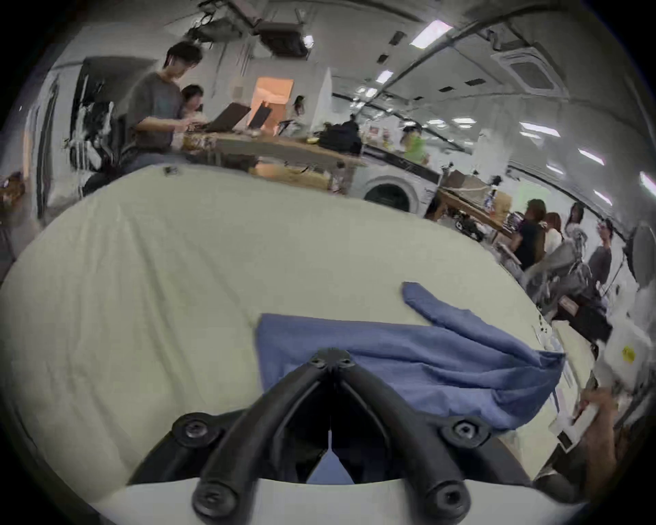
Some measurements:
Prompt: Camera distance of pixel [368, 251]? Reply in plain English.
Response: 17.9 inches from the camera.

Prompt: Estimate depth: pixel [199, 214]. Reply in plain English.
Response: About 14.4 inches.

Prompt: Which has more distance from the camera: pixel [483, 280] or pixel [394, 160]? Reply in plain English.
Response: Pixel [394, 160].

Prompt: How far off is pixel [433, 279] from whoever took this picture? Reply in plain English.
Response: I'd estimate 17.7 inches.

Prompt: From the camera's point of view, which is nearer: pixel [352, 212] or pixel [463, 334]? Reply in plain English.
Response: Pretty sure it's pixel [463, 334].

